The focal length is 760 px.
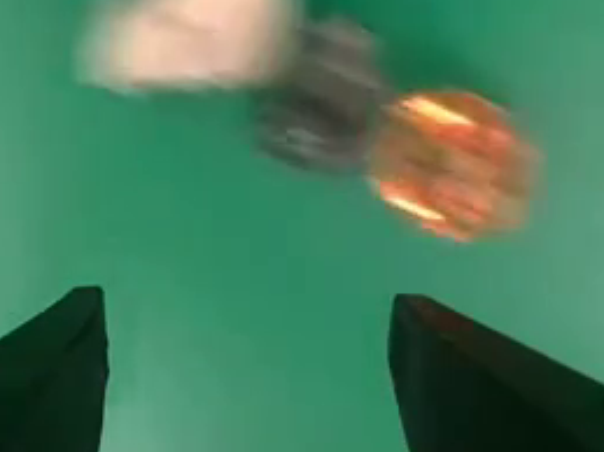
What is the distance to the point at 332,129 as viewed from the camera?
0.12 metres

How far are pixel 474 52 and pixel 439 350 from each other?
0.05 metres

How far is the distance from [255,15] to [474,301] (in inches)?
2.56

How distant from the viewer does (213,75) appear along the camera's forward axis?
4.36 inches

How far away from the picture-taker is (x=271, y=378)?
150 millimetres

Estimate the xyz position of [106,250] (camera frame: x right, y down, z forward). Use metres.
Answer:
(-0.036, 0.004, 0.134)

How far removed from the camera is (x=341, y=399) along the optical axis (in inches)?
6.04

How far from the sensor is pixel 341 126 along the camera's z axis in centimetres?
11.9

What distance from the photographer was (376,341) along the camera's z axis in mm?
146

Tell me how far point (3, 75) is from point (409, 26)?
63 mm

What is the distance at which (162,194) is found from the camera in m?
0.13

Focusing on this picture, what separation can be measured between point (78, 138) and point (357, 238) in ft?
0.17

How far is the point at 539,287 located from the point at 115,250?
0.07 meters

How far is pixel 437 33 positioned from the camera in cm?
11.7

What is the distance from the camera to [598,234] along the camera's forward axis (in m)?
0.13

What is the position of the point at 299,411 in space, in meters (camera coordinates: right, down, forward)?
(-0.001, 0.037, 0.155)

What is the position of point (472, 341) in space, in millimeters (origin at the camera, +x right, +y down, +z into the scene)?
(19, 13, 90)
